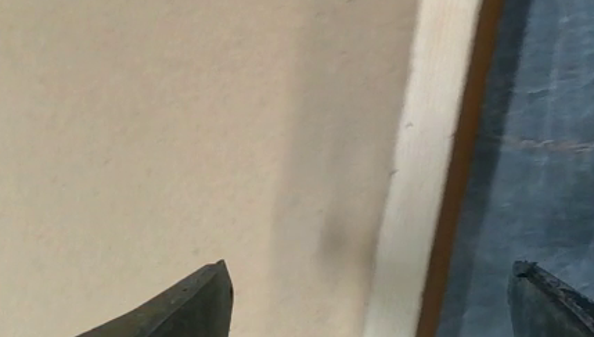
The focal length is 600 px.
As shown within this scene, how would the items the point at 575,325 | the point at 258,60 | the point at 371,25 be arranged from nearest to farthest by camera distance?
the point at 575,325
the point at 371,25
the point at 258,60

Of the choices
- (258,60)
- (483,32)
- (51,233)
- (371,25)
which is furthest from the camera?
(51,233)

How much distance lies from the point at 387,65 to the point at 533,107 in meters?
0.043

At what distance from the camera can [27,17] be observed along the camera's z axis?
0.802 ft

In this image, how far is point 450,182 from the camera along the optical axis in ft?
0.496

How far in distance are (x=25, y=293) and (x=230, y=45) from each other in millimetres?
137

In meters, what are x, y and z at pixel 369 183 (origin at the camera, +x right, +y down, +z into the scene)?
(0.022, 0.005, 0.175)

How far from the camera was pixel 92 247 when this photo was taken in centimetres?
23.1

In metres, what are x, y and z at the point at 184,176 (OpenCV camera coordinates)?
(-0.036, 0.003, 0.206)

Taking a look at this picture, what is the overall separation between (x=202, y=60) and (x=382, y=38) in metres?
0.064

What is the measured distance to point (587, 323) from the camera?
93 mm

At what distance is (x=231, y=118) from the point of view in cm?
19.6

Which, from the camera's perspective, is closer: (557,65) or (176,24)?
(557,65)

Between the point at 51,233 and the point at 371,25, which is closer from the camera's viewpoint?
the point at 371,25

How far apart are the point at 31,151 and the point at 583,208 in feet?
0.658

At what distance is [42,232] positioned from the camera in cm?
24.4

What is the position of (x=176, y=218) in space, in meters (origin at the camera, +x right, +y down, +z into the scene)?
(-0.040, 0.017, 0.210)

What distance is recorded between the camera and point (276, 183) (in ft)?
0.618

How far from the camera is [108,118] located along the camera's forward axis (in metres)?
0.222

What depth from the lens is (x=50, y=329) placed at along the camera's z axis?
0.247 metres

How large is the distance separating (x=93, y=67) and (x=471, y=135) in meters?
0.140

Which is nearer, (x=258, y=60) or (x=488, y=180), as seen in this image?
(x=488, y=180)

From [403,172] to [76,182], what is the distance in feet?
0.437
